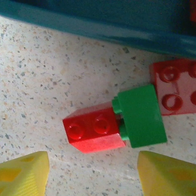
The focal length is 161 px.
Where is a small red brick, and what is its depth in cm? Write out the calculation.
Position in the image: (92, 133)
Opposite edges: (67, 138), (119, 126)
Size in the image = √((119 - 67)² + (138 - 126)²) = 53 px
Actual size ≈ 3.3 cm
Depth = focal length · actual size / size in the image = 161 · 3.3 / 53 = 10.0 cm
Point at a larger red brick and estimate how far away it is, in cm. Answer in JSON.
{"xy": [188, 87], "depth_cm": 8.8}
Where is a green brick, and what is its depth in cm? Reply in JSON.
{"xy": [141, 116], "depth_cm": 8.4}
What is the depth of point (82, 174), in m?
0.131
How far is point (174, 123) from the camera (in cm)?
11.0
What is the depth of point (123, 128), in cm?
9.1
